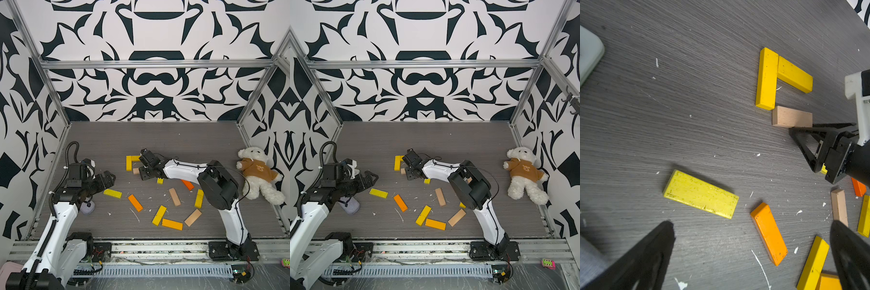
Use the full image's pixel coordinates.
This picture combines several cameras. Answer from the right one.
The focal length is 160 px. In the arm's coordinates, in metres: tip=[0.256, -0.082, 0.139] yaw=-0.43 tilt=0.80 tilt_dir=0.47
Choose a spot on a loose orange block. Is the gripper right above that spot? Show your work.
Loose orange block: at (768, 233)
Where the gripper would land: (696, 197)
Offset right in the picture ≈ 0.108 m
Offset up in the picture ≈ -0.060 m
Picture right, in the arm's axes = (cos(yaw), sin(yaw)) = (cos(-0.43), sin(-0.43)) = (0.909, -0.417)
Picture up, in the arm's axes = (-sin(yaw), cos(yaw)) = (0.417, 0.909)
Move = offset right × picture right + offset up × picture up = 0.108 × (0.909, -0.417) + (-0.060) × (0.417, 0.909) = (0.073, -0.100) m
Target = tip + move = (0.256, -0.082) + (0.073, -0.100) = (0.329, -0.182) m
Distance to move = √(0.073² + (-0.100)²) = 0.124 m
Lined up (within 0.02 m)? 0.124 ≥ 0.02, so no
